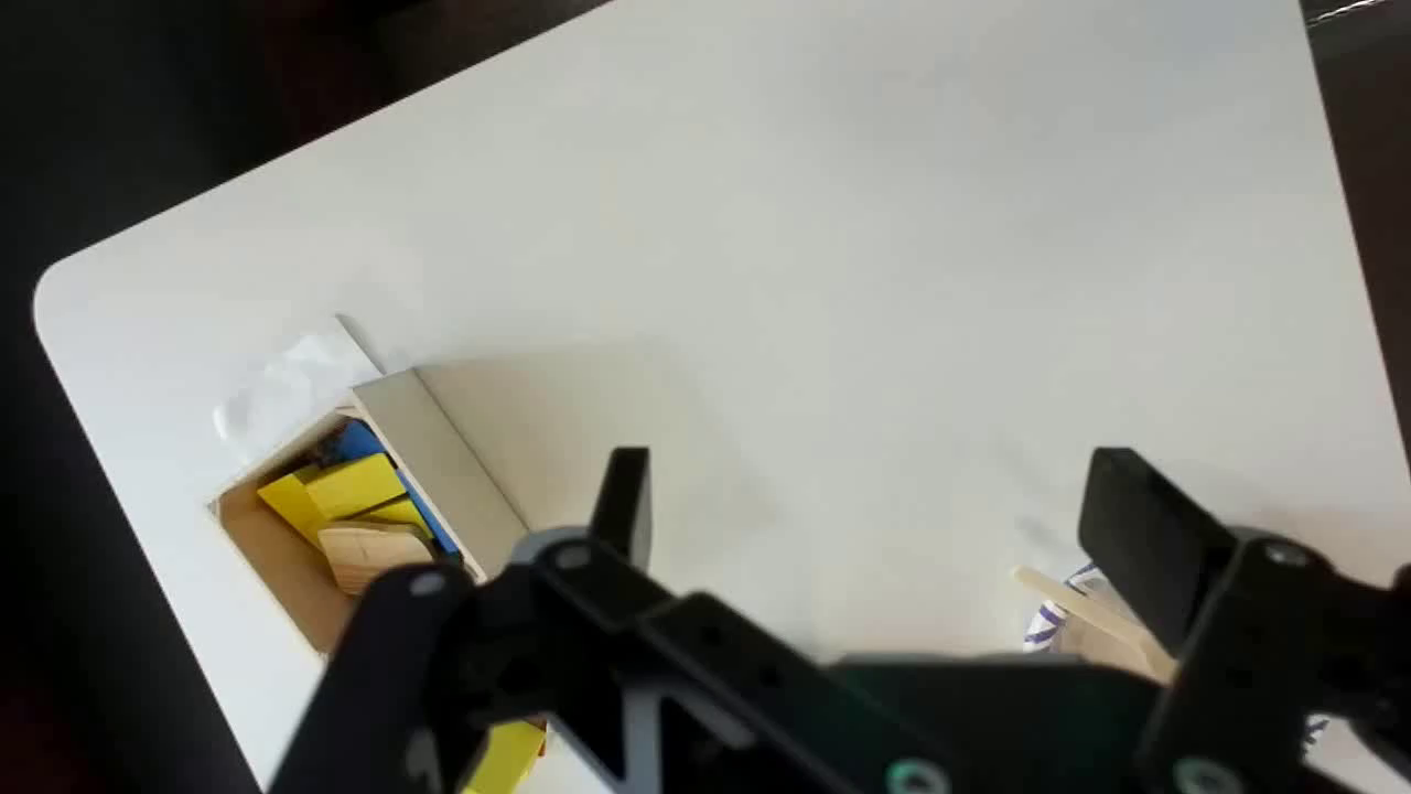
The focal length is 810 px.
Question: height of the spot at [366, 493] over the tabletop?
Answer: 0.029 metres

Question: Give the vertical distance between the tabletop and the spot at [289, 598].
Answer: 0.061 metres

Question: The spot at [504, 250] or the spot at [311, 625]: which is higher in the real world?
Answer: the spot at [311, 625]

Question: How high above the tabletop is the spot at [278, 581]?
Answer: 0.059 metres

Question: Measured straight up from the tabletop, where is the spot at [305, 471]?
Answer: 0.027 metres

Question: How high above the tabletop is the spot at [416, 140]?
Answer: 0.000 metres

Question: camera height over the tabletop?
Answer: 0.454 metres

